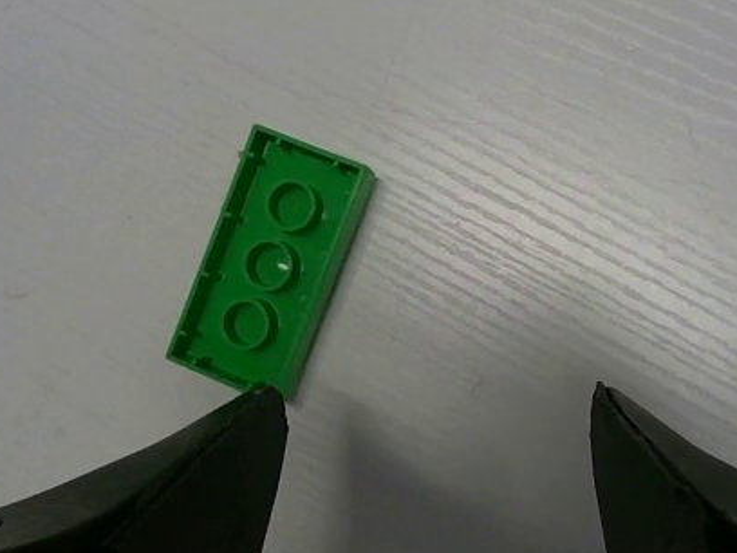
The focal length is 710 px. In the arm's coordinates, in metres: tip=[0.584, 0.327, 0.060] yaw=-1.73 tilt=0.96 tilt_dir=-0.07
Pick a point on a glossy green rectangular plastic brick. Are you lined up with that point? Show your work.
Glossy green rectangular plastic brick: at (295, 205)
Going straight down, the gripper lands at: (458, 398)
Offset right in the image ~ -0.041 m
Offset up in the image ~ 0.048 m
Image right, in the arm's axes = (cos(yaw), sin(yaw)) = (cos(-1.73), sin(-1.73)) = (-0.159, -0.987)
Image up, in the arm's axes = (-sin(yaw), cos(yaw)) = (0.987, -0.159)
Move = offset right * image right + offset up * image up = -0.041 * (-0.159, -0.987) + 0.048 * (0.987, -0.159) = (0.054, 0.033) m
New position = tip + move = (0.584, 0.327) + (0.054, 0.033) = (0.638, 0.360) m
Length of the move = sqrt(0.054**2 + 0.033**2) = 0.063 m
Lined up (within 0.02 m)? 0.063 >= 0.02, so no
